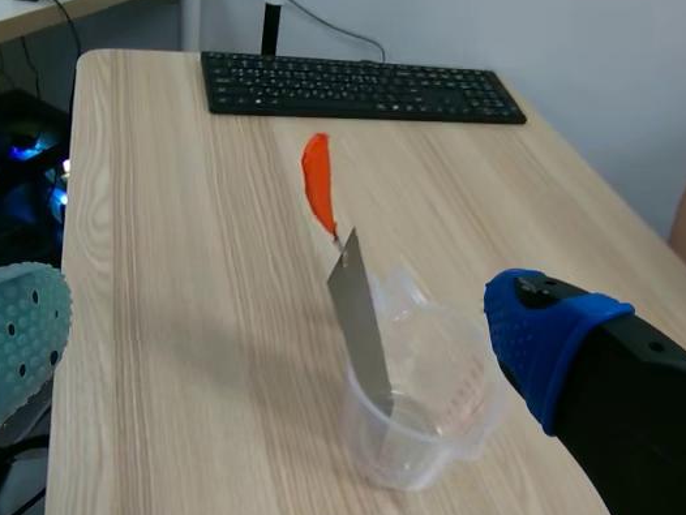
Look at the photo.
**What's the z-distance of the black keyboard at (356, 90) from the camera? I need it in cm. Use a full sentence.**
The black keyboard at (356, 90) lies at roughly 63.6 cm from the camera.

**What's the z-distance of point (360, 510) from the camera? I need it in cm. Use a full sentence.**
Point (360, 510) lies at roughly 29.8 cm from the camera.

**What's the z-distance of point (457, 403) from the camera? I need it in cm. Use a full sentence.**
Point (457, 403) lies at roughly 32.9 cm from the camera.

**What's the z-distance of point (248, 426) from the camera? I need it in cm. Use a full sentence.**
Point (248, 426) lies at roughly 32.1 cm from the camera.

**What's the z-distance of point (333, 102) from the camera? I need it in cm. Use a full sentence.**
Point (333, 102) lies at roughly 60.9 cm from the camera.

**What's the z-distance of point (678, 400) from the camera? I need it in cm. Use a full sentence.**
Point (678, 400) lies at roughly 6.9 cm from the camera.

